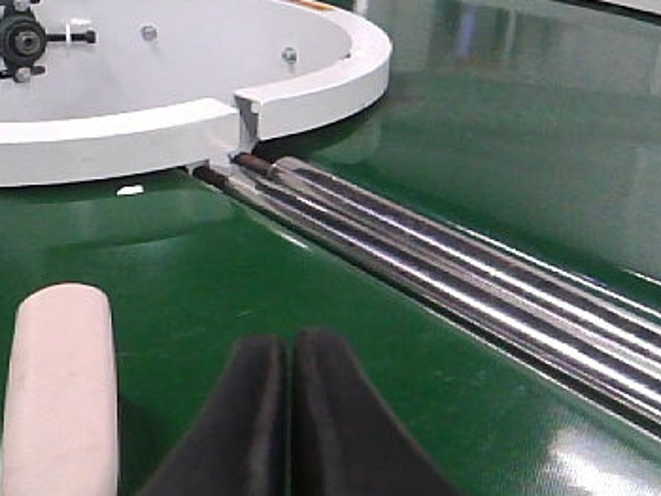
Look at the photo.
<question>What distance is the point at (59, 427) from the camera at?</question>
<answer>0.31 meters.</answer>
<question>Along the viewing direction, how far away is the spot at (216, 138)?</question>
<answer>0.68 meters.</answer>
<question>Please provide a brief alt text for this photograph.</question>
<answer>Gripper over a green surface beside a curved white rim</answer>
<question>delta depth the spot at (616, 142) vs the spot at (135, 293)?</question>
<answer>0.28 meters.</answer>
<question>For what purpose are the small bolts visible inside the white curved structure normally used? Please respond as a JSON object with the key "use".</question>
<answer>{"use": "fastening parts together"}</answer>
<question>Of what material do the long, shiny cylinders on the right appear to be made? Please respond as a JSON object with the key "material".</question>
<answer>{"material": "metal"}</answer>
